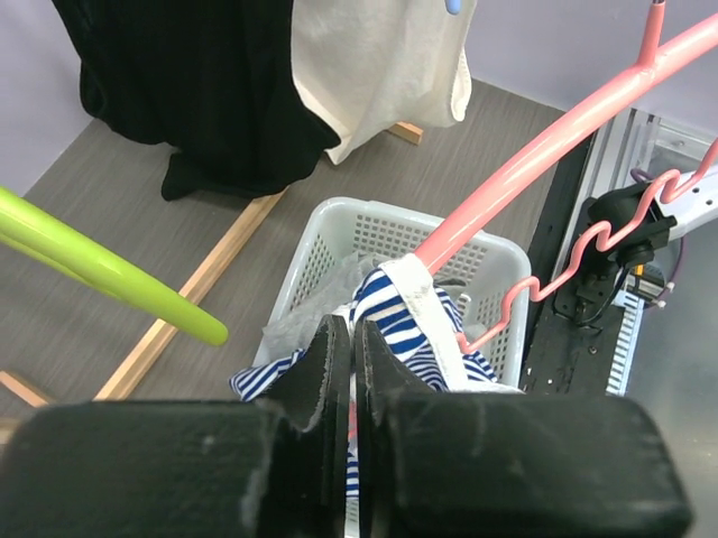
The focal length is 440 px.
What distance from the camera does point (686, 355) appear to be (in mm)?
580

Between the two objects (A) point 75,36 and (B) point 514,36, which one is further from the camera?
(B) point 514,36

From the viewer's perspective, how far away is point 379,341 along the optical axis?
0.116 metres

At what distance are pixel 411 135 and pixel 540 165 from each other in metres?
0.574

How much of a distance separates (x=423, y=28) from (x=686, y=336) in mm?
528

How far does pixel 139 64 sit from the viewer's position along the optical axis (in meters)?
0.435

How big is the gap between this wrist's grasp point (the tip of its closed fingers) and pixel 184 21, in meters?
0.332

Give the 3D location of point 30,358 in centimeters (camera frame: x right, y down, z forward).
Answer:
(-41.9, 11.0, 55.5)

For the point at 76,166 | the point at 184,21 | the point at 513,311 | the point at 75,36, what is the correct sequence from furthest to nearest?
the point at 76,166, the point at 513,311, the point at 75,36, the point at 184,21

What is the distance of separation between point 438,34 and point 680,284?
19.46 inches

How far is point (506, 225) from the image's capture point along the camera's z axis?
654 mm

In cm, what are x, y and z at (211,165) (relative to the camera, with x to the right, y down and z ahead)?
(-18.9, -13.5, 55.7)

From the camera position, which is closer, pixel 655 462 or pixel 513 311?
pixel 655 462

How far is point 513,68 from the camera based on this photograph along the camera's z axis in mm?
739

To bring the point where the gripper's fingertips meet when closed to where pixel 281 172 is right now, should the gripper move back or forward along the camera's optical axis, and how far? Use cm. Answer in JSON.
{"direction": "forward", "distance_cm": 34.0}

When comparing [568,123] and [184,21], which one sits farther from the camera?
[184,21]

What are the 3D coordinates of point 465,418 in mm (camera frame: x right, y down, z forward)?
(8, 11, 33)

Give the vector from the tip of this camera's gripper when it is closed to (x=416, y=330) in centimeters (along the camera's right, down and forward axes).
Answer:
(2.3, 0.2, 0.4)

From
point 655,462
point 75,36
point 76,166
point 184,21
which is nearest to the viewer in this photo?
point 655,462

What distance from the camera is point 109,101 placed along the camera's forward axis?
44.2 centimetres

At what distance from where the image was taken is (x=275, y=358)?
0.452m

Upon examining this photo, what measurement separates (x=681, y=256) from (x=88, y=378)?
82.4 centimetres

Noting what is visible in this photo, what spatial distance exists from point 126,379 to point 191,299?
4.70 inches

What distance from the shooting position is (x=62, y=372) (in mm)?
549

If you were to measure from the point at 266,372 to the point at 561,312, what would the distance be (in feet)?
1.319

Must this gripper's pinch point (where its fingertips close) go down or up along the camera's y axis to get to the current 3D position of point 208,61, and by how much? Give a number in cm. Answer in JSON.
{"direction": "up", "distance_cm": 20.4}

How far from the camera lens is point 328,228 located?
1.778 ft
